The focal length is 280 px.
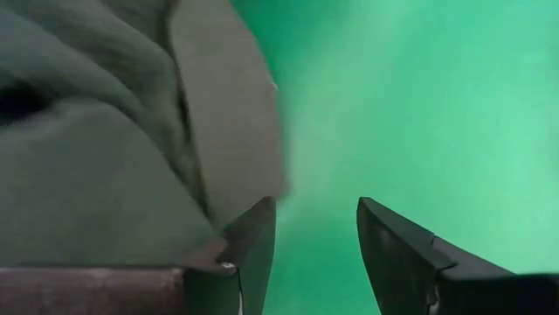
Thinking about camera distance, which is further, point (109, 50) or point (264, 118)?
point (264, 118)

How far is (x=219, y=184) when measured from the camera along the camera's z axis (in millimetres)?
142

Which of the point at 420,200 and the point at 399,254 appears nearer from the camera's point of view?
the point at 399,254

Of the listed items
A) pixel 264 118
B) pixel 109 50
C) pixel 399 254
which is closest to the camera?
pixel 399 254

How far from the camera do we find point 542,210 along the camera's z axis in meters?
0.148

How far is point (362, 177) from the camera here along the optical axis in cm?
15.7

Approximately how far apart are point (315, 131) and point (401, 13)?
0.096 meters

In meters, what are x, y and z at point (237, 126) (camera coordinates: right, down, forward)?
(-0.024, -0.018, 0.149)

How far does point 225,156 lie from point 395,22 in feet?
0.445

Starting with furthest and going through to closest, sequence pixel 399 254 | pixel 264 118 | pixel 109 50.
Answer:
pixel 264 118, pixel 109 50, pixel 399 254

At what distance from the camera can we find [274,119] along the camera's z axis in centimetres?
16.4

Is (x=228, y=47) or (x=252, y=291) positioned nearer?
(x=252, y=291)

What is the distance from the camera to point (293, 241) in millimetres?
150

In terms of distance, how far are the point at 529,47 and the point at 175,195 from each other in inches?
8.57

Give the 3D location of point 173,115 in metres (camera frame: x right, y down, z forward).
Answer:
(-0.052, -0.021, 0.135)

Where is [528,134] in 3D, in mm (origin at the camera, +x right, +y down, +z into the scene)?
(139, -15, 158)

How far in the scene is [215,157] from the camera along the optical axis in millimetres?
142

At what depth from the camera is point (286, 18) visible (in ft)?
0.594

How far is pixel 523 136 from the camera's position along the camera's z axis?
158 millimetres

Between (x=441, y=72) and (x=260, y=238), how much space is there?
6.13 inches

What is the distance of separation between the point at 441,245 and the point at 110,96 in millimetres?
125

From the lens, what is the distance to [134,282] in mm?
36

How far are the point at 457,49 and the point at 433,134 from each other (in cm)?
5.8
